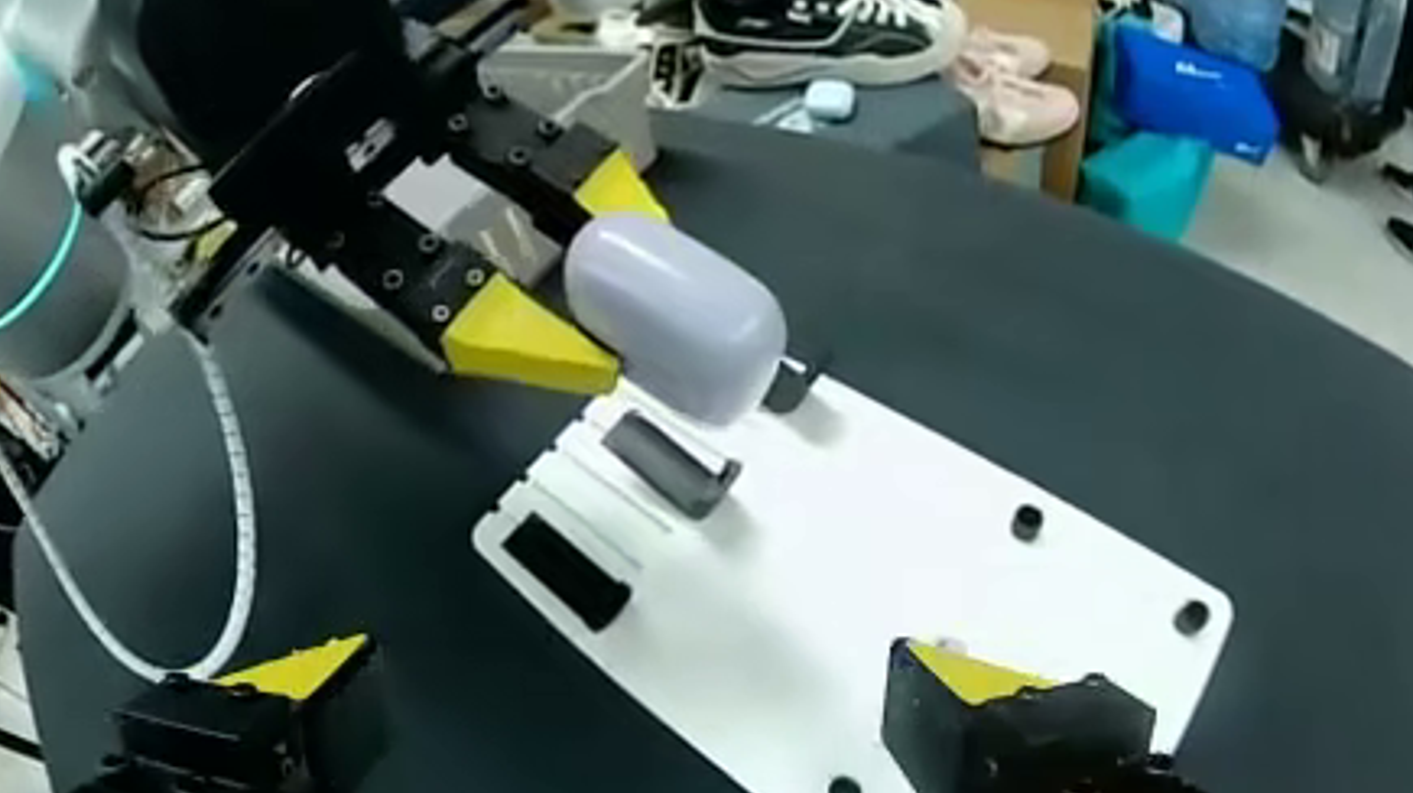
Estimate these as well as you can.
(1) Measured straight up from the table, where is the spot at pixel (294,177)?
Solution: 200 millimeters
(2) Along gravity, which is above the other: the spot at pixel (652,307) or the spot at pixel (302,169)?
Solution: the spot at pixel (302,169)
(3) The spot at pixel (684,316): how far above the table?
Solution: 166 millimeters
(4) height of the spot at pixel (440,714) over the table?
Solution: 0 millimeters
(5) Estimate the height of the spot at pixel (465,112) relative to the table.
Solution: 189 millimeters
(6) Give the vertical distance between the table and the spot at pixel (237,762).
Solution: 208 millimeters
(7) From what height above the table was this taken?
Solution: 261 millimeters
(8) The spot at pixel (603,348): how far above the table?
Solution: 156 millimeters
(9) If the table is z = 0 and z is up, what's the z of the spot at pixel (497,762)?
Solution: 0 millimeters
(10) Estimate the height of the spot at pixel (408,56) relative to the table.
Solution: 208 millimeters
